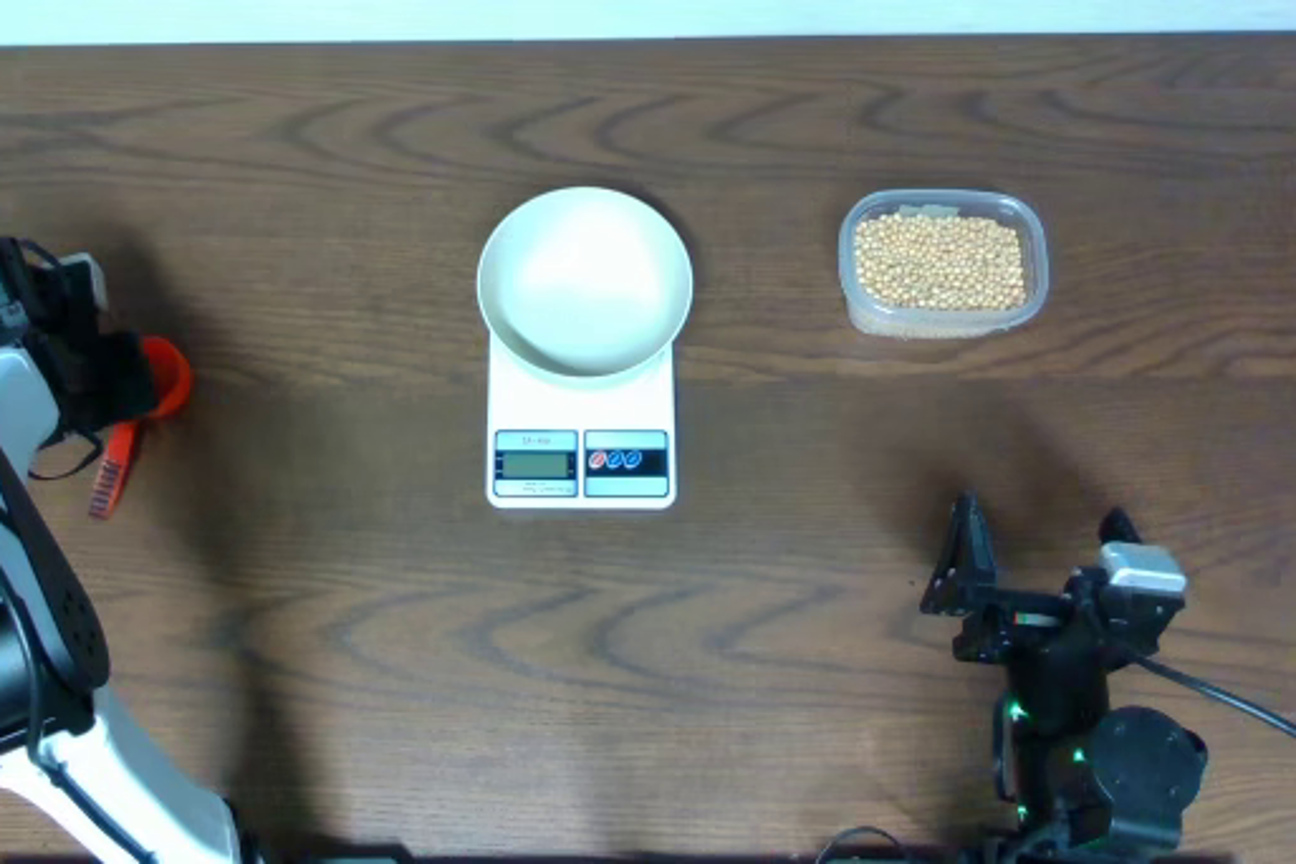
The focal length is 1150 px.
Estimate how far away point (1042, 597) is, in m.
0.687
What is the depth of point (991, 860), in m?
0.668
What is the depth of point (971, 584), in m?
0.687
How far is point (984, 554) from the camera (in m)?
0.704
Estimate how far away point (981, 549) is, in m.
0.707
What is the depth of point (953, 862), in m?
0.715
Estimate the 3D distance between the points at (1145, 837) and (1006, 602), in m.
0.153
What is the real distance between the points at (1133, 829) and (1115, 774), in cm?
2.7
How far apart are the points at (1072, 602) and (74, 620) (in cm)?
55.8
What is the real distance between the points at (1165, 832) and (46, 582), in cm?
54.9
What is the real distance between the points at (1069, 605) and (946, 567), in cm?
7.9
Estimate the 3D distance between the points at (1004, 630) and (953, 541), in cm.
8.1
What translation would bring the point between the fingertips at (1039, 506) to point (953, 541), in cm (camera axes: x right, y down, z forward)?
-5.8, 2.3, -0.6
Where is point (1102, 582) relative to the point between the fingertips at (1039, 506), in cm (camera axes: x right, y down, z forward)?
4.2, 5.0, 0.3
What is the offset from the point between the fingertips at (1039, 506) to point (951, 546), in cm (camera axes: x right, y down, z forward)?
-6.0, 2.6, -0.6
